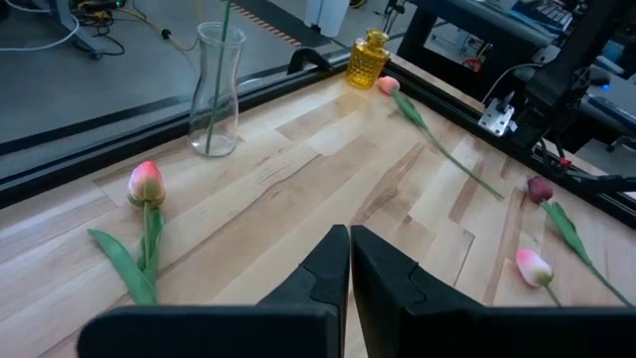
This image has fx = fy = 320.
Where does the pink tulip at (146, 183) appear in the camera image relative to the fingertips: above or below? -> above
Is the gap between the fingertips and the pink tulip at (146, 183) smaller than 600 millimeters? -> yes
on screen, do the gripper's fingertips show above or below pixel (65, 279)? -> above
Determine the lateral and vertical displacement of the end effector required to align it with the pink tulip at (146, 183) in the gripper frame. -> 173 millimeters to the left; 48 millimeters down
